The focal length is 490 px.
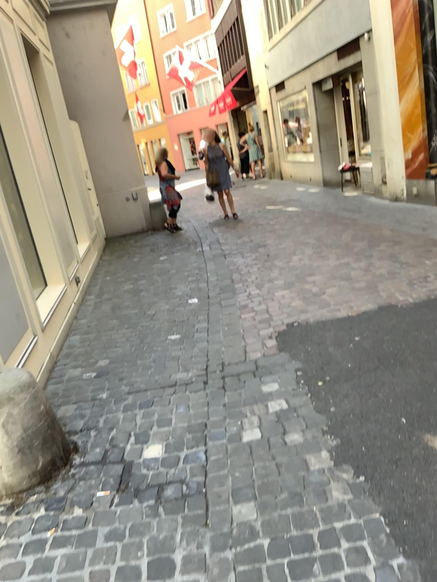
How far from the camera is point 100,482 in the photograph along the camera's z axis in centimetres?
217

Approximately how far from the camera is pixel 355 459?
2.02m

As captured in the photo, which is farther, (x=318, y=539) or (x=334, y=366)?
(x=334, y=366)

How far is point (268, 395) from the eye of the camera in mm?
2656

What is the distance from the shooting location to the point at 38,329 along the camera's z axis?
10.6 feet

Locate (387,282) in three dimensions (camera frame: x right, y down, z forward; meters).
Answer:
(1.37, -0.06, 4.00)

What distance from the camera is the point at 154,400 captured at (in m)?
2.81

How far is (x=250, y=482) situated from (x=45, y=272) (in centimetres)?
288

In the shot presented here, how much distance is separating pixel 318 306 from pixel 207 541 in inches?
91.0

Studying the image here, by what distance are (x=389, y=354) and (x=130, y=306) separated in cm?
262

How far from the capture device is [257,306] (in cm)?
407

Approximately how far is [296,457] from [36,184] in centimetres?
348

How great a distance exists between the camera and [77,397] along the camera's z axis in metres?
2.99

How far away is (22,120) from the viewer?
452cm

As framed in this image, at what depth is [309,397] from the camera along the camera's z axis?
2543 millimetres

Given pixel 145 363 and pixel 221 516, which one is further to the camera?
pixel 145 363

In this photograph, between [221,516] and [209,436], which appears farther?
[209,436]

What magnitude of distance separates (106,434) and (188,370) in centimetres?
74

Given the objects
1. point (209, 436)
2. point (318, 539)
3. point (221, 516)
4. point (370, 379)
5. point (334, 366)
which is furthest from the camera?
point (334, 366)

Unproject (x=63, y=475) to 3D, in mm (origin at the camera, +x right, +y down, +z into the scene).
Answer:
(-718, 858, 2254)

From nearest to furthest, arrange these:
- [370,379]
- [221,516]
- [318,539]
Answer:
[318,539] < [221,516] < [370,379]

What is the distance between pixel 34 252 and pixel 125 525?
274 cm

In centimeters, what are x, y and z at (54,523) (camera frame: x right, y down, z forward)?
(-66, 94, 196)
